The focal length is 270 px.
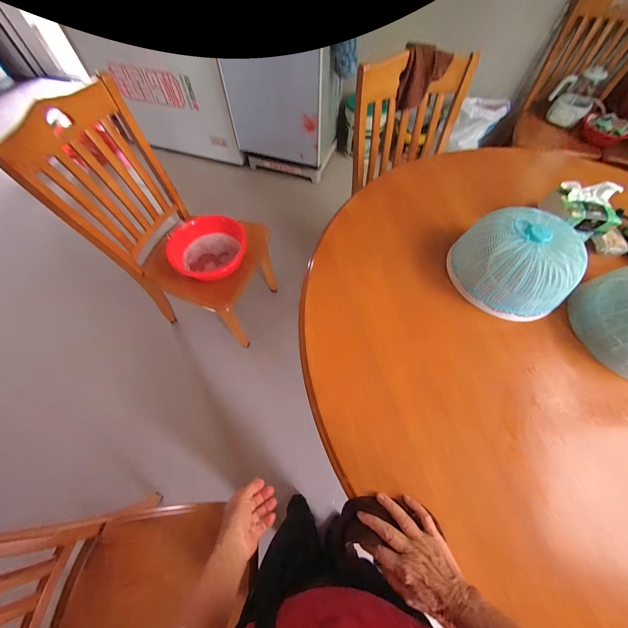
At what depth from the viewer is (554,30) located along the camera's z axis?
1.32m

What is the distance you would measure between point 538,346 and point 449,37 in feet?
6.87

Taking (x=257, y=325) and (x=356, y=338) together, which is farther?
(x=257, y=325)

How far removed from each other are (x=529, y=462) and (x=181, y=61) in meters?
2.27

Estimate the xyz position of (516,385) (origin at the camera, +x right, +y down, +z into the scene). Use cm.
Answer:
(38.6, 13.6, 51.7)

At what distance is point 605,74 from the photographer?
1.29 meters

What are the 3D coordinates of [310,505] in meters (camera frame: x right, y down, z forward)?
(-0.013, 0.760, 1.071)

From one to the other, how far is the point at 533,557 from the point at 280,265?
2029 millimetres

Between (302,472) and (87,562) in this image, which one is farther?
(302,472)

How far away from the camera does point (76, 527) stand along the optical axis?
630 mm

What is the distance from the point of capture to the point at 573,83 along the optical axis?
4.458 ft

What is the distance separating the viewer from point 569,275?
0.51m

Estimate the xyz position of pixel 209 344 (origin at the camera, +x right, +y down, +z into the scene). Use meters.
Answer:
(-0.527, 0.152, 1.365)

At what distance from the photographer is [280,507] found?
3.532ft

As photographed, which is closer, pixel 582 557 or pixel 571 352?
pixel 582 557

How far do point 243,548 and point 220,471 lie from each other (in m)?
0.92

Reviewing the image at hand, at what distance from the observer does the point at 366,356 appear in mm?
547

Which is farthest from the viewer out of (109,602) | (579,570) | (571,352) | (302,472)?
(302,472)

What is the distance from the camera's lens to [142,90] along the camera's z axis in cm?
170.4

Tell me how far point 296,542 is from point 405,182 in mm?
1189

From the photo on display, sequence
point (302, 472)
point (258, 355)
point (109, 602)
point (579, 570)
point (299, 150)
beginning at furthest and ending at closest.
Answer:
point (299, 150)
point (258, 355)
point (302, 472)
point (109, 602)
point (579, 570)

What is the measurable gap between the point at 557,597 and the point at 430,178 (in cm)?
89.9

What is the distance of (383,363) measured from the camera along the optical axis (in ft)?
1.76
